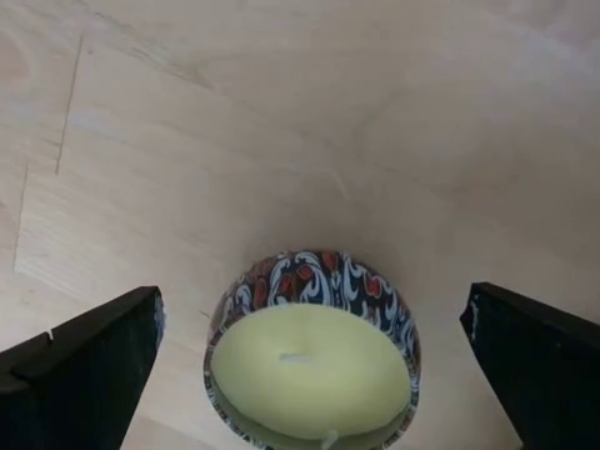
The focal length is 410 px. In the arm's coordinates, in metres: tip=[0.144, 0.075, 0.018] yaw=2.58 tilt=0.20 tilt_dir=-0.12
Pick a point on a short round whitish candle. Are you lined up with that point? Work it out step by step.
Short round whitish candle: at (313, 358)
Going straight down, the gripper lands at: (312, 297)
Offset right in the image ~ 0.002 m
Offset up in the image ~ -0.016 m
Image right, in the arm's axes = (cos(yaw), sin(yaw)) = (cos(2.58), sin(2.58)) = (-0.846, 0.533)
Image up, in the arm's axes = (-sin(yaw), cos(yaw)) = (-0.533, -0.846)
Move = offset right * image right + offset up * image up = 0.002 * (-0.846, 0.533) + (-0.016) * (-0.533, -0.846) = (0.007, 0.015) m
Goal = tip + move = (0.144, 0.075) + (0.007, 0.015) = (0.151, 0.090) m
Length of the move = sqrt(0.007**2 + 0.015**2) = 0.017 m
Lined up (within 0.02 m)? 0.017 < 0.02, so yes
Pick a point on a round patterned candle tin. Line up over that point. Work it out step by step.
Round patterned candle tin: at (313, 276)
Going straight down, the gripper lands at: (312, 297)
Offset right in the image ~ -0.001 m
Offset up in the image ~ 0.005 m
Image right, in the arm's axes = (cos(yaw), sin(yaw)) = (cos(2.58), sin(2.58)) = (-0.846, 0.533)
Image up, in the arm's axes = (-sin(yaw), cos(yaw)) = (-0.533, -0.846)
Move = offset right * image right + offset up * image up = -0.001 * (-0.846, 0.533) + 0.005 * (-0.533, -0.846) = (-0.002, -0.005) m
Goal = tip + move = (0.144, 0.075) + (-0.002, -0.005) = (0.142, 0.070) m
Length of the move = sqrt((-0.002)**2 + (-0.005)**2) = 0.005 m
Lined up already (within 0.02 m)? 0.005 < 0.02, so yes
